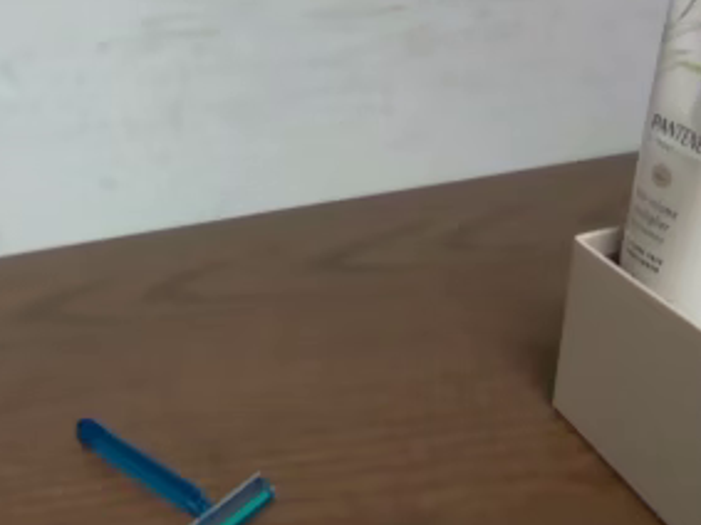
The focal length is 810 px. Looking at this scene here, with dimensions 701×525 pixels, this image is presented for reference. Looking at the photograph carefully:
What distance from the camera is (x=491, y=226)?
59.8 centimetres

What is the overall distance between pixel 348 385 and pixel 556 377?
0.346 ft

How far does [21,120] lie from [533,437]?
0.39 meters

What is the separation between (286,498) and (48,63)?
1.140 ft

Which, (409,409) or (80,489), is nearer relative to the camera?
(80,489)

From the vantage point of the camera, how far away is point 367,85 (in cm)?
61.2

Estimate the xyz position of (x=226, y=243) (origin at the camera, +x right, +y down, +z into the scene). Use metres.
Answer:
(-0.091, -0.013, 0.583)

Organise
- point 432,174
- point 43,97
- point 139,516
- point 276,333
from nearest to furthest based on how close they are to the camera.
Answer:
1. point 139,516
2. point 276,333
3. point 43,97
4. point 432,174

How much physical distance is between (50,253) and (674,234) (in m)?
0.42

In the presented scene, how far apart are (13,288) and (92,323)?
0.279 ft

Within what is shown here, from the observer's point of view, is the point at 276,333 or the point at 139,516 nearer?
the point at 139,516

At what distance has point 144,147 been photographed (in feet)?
1.89

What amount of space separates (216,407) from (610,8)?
0.44 meters

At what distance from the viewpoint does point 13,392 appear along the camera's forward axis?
41.9 cm

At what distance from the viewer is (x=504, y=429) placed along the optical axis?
39.1 centimetres

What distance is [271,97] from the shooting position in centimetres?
59.1

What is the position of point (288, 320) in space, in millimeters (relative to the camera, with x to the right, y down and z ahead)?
(-39, 35, 484)

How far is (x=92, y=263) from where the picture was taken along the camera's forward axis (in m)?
0.56

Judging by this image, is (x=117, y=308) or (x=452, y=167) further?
(x=452, y=167)

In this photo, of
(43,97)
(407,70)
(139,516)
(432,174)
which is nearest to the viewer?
(139,516)

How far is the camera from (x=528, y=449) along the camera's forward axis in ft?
1.24

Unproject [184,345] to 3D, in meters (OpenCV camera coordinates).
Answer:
(-0.098, 0.049, 0.462)

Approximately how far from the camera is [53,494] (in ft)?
1.14
